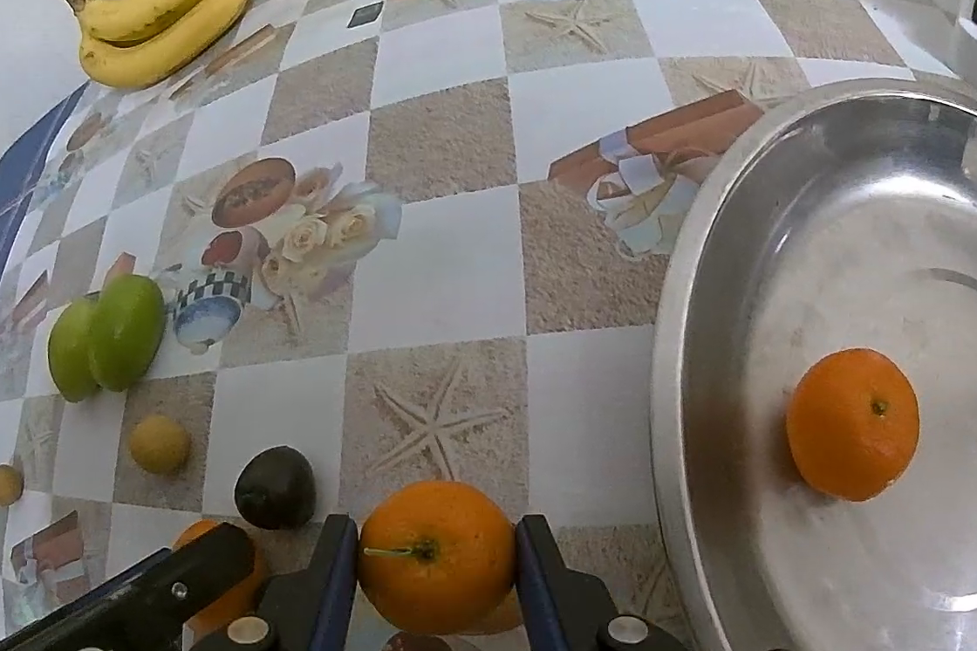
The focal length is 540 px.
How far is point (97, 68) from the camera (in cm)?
32.7
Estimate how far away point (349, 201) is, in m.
0.218
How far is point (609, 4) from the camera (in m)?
0.197
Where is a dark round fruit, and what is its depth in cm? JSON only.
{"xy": [275, 492], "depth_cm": 16.8}
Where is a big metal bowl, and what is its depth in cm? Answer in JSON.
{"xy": [861, 220], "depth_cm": 13.4}
